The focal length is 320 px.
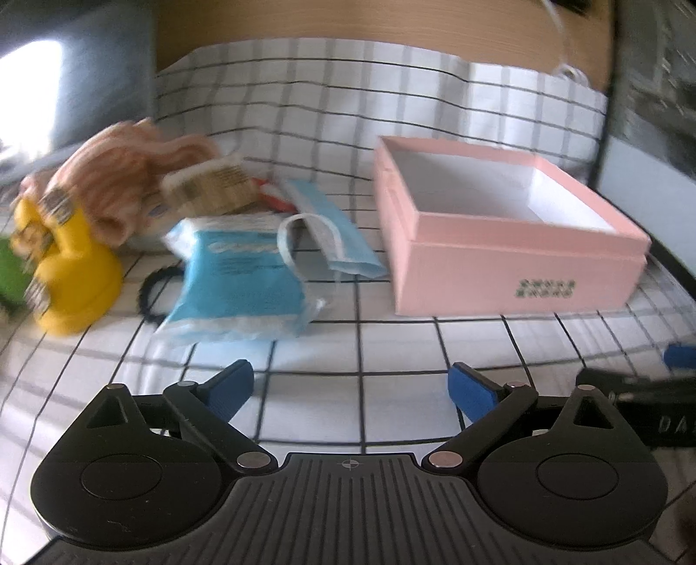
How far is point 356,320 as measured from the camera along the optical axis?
7.42 inches

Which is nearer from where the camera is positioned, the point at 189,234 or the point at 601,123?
the point at 189,234

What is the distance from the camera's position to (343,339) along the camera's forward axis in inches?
6.94

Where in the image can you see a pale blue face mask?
(335, 230)

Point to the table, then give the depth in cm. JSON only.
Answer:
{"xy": [392, 348], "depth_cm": 17.2}

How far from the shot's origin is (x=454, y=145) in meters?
0.306

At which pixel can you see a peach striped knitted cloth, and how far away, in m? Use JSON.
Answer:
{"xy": [125, 173], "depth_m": 0.203}

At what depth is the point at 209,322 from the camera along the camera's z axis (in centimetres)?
13.6

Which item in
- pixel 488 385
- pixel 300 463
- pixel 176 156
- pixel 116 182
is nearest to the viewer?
pixel 300 463

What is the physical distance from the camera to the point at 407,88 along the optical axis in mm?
334

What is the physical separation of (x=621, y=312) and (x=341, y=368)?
23.1cm

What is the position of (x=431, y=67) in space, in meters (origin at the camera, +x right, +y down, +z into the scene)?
(0.100, -0.269, 0.320)

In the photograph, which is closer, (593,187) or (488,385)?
(488,385)

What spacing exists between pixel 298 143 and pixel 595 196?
31.2 cm

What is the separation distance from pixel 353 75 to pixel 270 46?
0.379ft

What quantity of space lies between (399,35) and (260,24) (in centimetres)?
17.5

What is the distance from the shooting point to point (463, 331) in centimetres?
18.2

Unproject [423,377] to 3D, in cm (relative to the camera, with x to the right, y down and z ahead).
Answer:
(3.7, 4.5, 15.7)

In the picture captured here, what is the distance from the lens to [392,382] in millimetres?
154

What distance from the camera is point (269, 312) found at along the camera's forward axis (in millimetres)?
152

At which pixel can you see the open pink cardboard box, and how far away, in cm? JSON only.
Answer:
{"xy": [513, 277], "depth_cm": 17.3}
